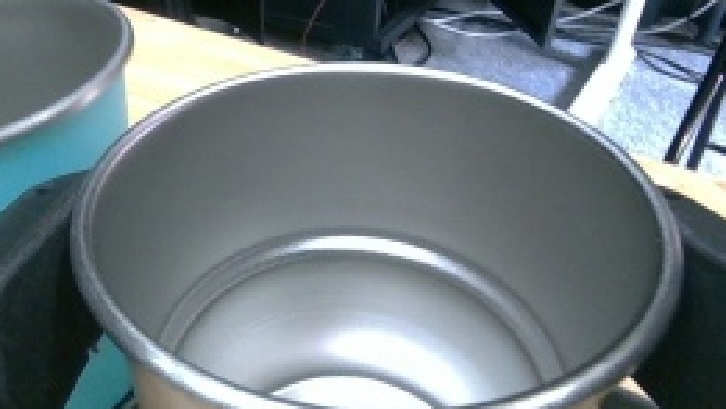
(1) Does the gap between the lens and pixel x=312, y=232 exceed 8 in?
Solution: No.
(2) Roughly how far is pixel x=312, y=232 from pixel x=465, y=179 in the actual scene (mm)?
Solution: 35 mm.
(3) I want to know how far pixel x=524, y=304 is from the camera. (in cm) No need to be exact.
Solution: 12 cm.
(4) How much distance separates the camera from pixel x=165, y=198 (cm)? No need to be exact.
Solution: 10 cm.
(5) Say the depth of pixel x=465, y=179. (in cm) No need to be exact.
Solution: 12 cm.
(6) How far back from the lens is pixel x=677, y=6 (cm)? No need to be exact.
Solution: 183 cm.
